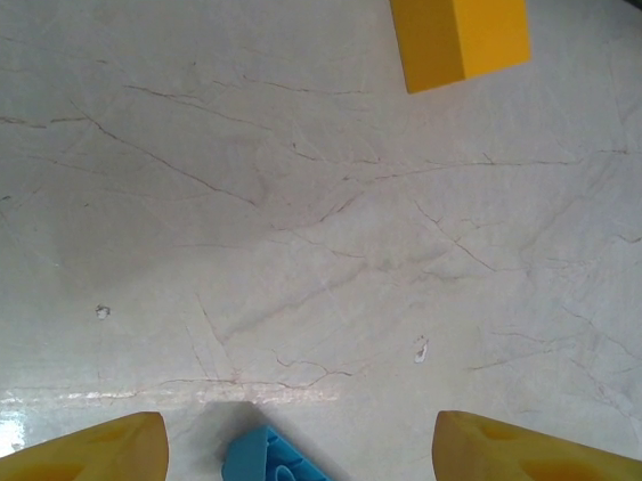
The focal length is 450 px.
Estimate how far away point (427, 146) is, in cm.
18.6
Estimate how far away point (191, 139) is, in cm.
14.8
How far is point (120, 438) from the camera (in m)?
0.077
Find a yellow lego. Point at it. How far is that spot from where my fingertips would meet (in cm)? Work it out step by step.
Where the fingertips would meet: pixel (299, 436), depth ≈ 9.3 cm
Yellow lego: pixel (457, 37), depth ≈ 14.7 cm
Forward = object depth - fingertip depth = 14.7 - 9.3 = 5.4 cm
Right of the fingertips ≈ 5.3 cm
Down from the fingertips ≈ -11.1 cm
Straight-line distance = √(forward² + right² + down²) = √(5.4² + 5.3² + (-11.1)²) = 13.4 cm
